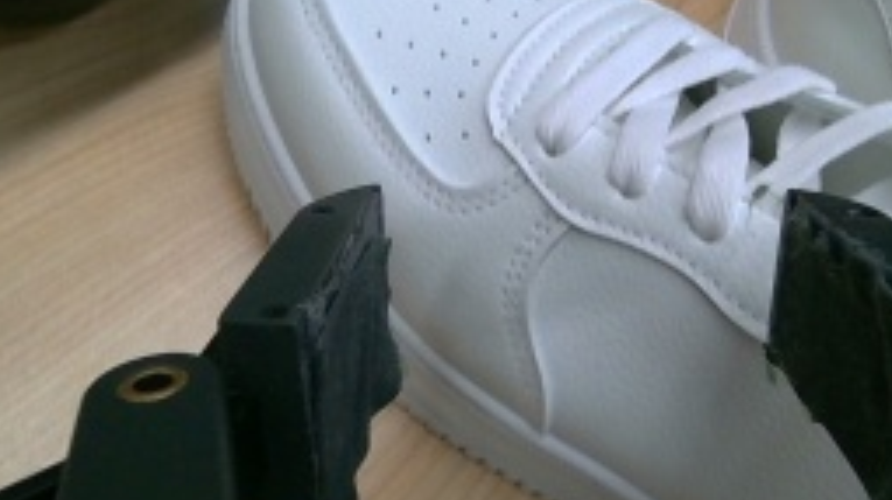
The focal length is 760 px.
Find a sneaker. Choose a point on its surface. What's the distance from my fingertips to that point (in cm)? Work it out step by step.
Where the fingertips would meet: pixel (575, 247), depth ≈ 11.2 cm
Sneaker: pixel (582, 145), depth ≈ 14.3 cm
Forward = object depth - fingertip depth = 14.3 - 11.2 = 3.1 cm
Right of the fingertips ≈ 0.4 cm
Down from the fingertips ≈ -1.9 cm
Straight-line distance = sqrt(forward^2 + right^2 + down^2) = sqrt(3.1^2 + 0.4^2 + (-1.9)^2) = 3.7 cm
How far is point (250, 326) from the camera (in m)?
0.071
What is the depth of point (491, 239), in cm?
14.7
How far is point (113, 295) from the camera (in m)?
0.171
